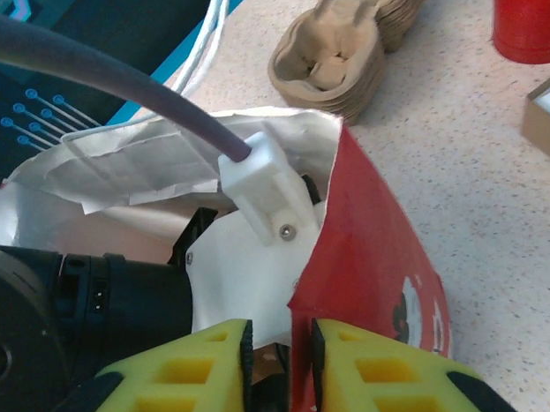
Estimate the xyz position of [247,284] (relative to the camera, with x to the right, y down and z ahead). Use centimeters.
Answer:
(-0.9, 2.7, 11.9)

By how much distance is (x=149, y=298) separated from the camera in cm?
13.5

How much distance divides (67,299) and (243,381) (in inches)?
3.08

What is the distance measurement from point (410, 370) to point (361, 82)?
313mm

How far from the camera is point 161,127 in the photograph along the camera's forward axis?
0.149m

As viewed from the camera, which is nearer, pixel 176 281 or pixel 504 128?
pixel 176 281

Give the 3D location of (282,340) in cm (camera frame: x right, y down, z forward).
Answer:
(0.2, 4.2, 10.8)

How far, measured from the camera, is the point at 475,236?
304 mm

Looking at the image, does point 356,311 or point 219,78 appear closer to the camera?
point 356,311

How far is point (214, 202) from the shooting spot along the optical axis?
182 mm

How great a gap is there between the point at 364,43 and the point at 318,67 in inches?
2.52

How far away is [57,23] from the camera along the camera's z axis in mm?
584

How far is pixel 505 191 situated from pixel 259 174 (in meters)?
0.288

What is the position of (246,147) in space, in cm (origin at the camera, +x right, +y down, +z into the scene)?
(-0.9, -1.9, 11.0)

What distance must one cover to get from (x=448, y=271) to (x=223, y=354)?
0.288 metres

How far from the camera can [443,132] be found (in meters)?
0.354

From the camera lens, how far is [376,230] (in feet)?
0.390

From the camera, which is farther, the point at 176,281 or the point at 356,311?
the point at 176,281

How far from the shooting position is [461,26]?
0.389m

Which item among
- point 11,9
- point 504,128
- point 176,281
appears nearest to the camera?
point 176,281

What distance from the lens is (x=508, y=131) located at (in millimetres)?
322

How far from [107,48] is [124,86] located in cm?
69.0

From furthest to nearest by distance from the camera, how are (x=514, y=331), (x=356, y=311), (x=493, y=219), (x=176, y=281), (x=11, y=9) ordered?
(x=11, y=9)
(x=493, y=219)
(x=514, y=331)
(x=176, y=281)
(x=356, y=311)
